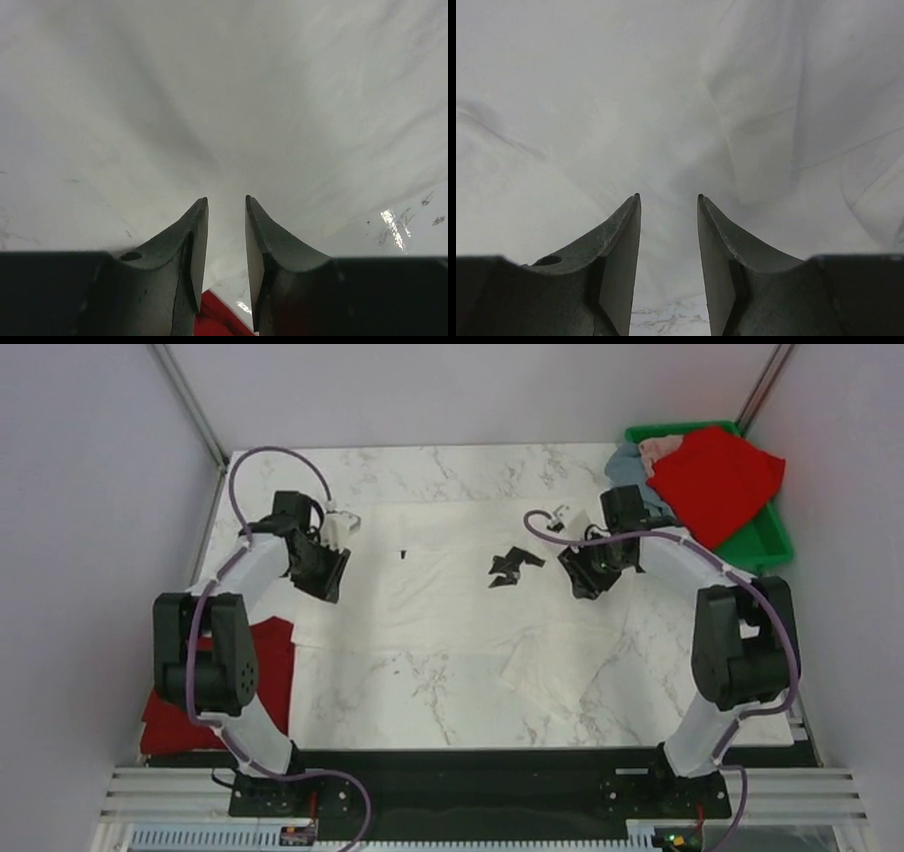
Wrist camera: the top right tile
I want to know how far the spot at pixel column 700, row 30 is from the camera. Tell me briefly.

Its depth is about 16.0 cm.

Could you check which is nearer to the camera, the spot at pixel column 802, row 31 or the spot at pixel column 719, row 254? Tell me briefly.

Looks like the spot at pixel column 719, row 254.

Work out how far the spot at pixel column 702, row 93 is from the camera's viewpoint. Tell me briefly.

17.2 cm or so.

Estimate the real-world distance between the spot at pixel column 702, row 93 and the spot at pixel column 771, row 149. Tell me briefly.

approx 5.5 cm

Need depth of the spot at pixel column 649, row 215 from the camera. Tell me briefly.

Maybe 20.1 cm.

